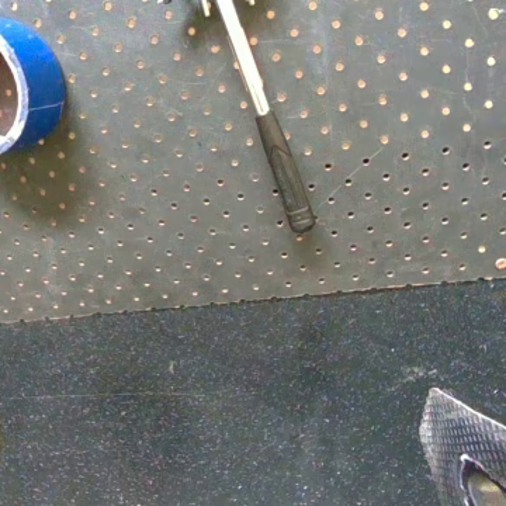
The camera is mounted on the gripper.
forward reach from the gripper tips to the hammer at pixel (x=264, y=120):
24.4 centimetres
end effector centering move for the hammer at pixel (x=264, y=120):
right: 3.1 centimetres / up: 0.8 centimetres
